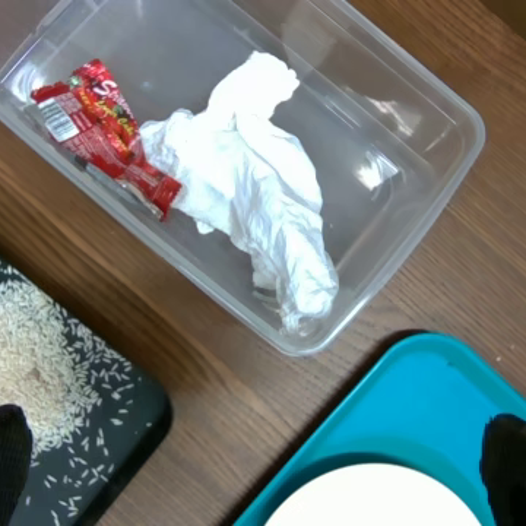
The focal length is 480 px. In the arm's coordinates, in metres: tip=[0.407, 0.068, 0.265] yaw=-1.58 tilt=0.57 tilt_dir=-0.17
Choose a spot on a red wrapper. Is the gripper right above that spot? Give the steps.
Red wrapper: pixel (89, 122)
Spot straight below the gripper: (221, 347)
Offset right in the image ≈ -0.101 m
Offset up in the image ≈ 0.164 m
Image right, in the arm's axes = (cos(yaw), sin(yaw)) = (cos(-1.58), sin(-1.58)) = (-0.009, -1.000)
Image up, in the arm's axes = (-sin(yaw), cos(yaw)) = (1.000, -0.009)
Move = offset right × image right + offset up × image up = -0.101 × (-0.009, -1.000) + 0.164 × (1.000, -0.009) = (0.165, 0.100) m
Goal = tip + move = (0.407, 0.068) + (0.165, 0.100) = (0.572, 0.168) m
Length of the move = √(0.165² + 0.100²) = 0.193 m
Lined up (within 0.02 m)? 0.193 ≥ 0.02, so no
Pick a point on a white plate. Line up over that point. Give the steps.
White plate: pixel (366, 494)
Spot straight below the gripper: (221, 347)
Offset right in the image ≈ 0.111 m
Offset up in the image ≈ -0.111 m
Image right, in the arm's axes = (cos(yaw), sin(yaw)) = (cos(-1.58), sin(-1.58)) = (-0.009, -1.000)
Image up, in the arm's axes = (-sin(yaw), cos(yaw)) = (1.000, -0.009)
Move = offset right × image right + offset up × image up = 0.111 × (-0.009, -1.000) + (-0.111) × (1.000, -0.009) = (-0.112, -0.110) m
Goal = tip + move = (0.407, 0.068) + (-0.112, -0.110) = (0.295, -0.042) m
Length of the move = √((-0.112)² + (-0.110)²) = 0.157 m
Lined up before the move (within 0.02 m)? 0.157 ≥ 0.02, so no
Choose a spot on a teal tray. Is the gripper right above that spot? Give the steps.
Teal tray: pixel (408, 421)
Spot straight below the gripper: (221, 347)
Offset right in the image ≈ 0.147 m
Offset up in the image ≈ -0.058 m
Image right, in the arm's axes = (cos(yaw), sin(yaw)) = (cos(-1.58), sin(-1.58)) = (-0.009, -1.000)
Image up, in the arm's axes = (-sin(yaw), cos(yaw)) = (1.000, -0.009)
Move = offset right × image right + offset up × image up = 0.147 × (-0.009, -1.000) + (-0.058) × (1.000, -0.009) = (-0.059, -0.146) m
Goal = tip + move = (0.407, 0.068) + (-0.059, -0.146) = (0.348, -0.078) m
Length of the move = √((-0.059)² + (-0.146)²) = 0.157 m
Lined up (within 0.02 m)? 0.157 ≥ 0.02, so no
